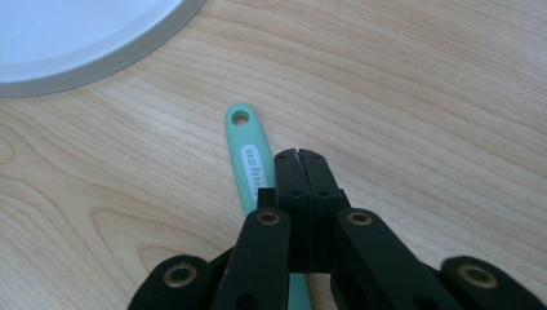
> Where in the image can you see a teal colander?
I can't see the teal colander here.
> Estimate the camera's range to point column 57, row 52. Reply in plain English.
Somewhere near 14.0cm.
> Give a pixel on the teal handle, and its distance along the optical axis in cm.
column 249, row 155, 10.3cm
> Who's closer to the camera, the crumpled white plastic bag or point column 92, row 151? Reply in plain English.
This image doesn't seem to have a crumpled white plastic bag in it.
